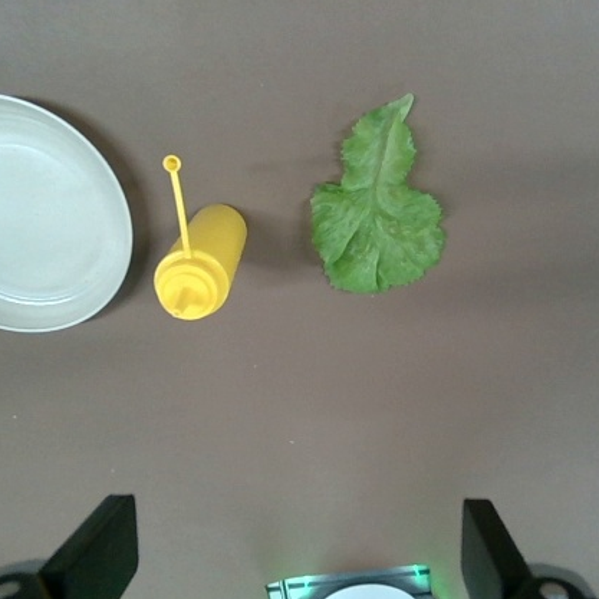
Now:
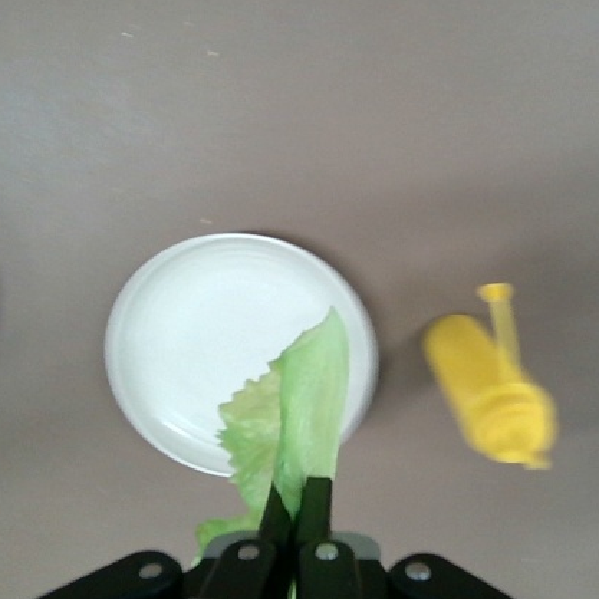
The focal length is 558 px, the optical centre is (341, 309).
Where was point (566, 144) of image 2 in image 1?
[341, 53]
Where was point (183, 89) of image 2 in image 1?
out of view
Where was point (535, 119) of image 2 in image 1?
[311, 25]
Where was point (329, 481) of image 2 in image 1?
on the gripper
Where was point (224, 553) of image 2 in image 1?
on the gripper
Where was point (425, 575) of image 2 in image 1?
on the gripper
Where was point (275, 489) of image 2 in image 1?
on the gripper
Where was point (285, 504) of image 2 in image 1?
on the gripper
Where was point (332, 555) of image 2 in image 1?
on the gripper
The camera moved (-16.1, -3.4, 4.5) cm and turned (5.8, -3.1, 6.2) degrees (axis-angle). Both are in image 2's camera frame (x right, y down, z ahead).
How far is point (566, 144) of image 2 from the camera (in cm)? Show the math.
In image 1: (341, 53)
Lens distortion: small
Corrected for the turn = (341, 53) rotated by (-5.8, 3.1, -6.2) degrees = (347, 118)
Shift in x = 347 - 566 = -219 px
Pixels from centre = 347 - 341 = 6 px
Depth = (focal length * move right - pixels from centre * move ahead) / shift = (558 * (-16.1) - 6 * 4.5) / (-219) = (-8983.8 - 27) / (-219) = -9010.8 / (-219) = 41.1 cm
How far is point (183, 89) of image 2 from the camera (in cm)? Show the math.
In image 1: out of view, so can't triangulate
Estimated depth: about 39.1 cm
